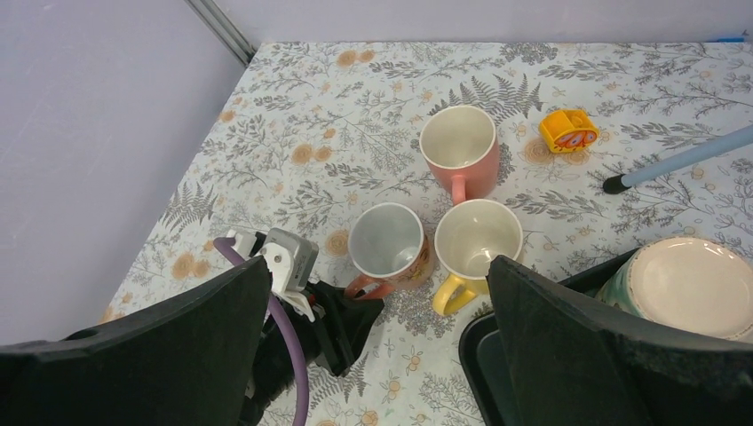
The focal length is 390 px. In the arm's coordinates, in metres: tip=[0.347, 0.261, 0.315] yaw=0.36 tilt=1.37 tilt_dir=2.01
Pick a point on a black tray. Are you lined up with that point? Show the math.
Black tray: at (482, 351)
Spot straight below the gripper: (486, 358)
Error right in the picture ≈ -0.003 m
Error up in the picture ≈ 0.009 m
Picture right, in the arm's axes = (cos(yaw), sin(yaw)) = (cos(0.36), sin(0.36)) = (0.936, 0.352)
Picture up, in the arm's axes = (-sin(yaw), cos(yaw)) = (-0.352, 0.936)
Move = error right × picture right + error up × picture up = -0.003 × (0.936, 0.352) + 0.009 × (-0.352, 0.936) = (-0.006, 0.007) m
New position = tip + move = (0.347, 0.261) + (-0.006, 0.007) = (0.341, 0.268) m
Length of the move = √((-0.006)² + 0.007²) = 0.009 m
Lined up (within 0.02 m)? 0.009 < 0.02, so yes
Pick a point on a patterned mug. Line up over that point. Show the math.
Patterned mug: at (388, 240)
Spot straight below the gripper: (486, 358)
Error right in the picture ≈ -0.085 m
Error up in the picture ≈ 0.125 m
Picture right, in the arm's axes = (cos(yaw), sin(yaw)) = (cos(0.36), sin(0.36)) = (0.936, 0.352)
Picture up, in the arm's axes = (-sin(yaw), cos(yaw)) = (-0.352, 0.936)
Move = error right × picture right + error up × picture up = -0.085 × (0.936, 0.352) + 0.125 × (-0.352, 0.936) = (-0.124, 0.087) m
New position = tip + move = (0.347, 0.261) + (-0.124, 0.087) = (0.223, 0.348) m
Length of the move = √((-0.124)² + 0.087²) = 0.151 m
Lined up already (within 0.02 m)? 0.151 ≥ 0.02, so no
